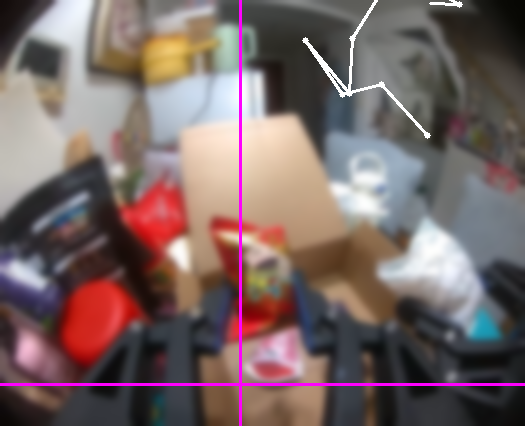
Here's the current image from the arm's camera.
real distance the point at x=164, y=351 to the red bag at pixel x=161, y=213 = 32.2 cm
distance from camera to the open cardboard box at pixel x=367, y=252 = 26.1 cm
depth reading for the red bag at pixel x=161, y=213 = 34.2 cm
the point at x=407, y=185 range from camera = 45.1 cm
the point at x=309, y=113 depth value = 272.4 cm
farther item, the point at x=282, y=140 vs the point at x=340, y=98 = the point at x=340, y=98
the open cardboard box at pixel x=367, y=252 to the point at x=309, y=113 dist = 305.9 cm
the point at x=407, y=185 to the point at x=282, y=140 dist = 39.4 cm
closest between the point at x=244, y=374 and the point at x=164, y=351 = the point at x=164, y=351
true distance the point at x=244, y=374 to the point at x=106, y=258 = 22.4 cm
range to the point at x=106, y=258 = 18.4 cm
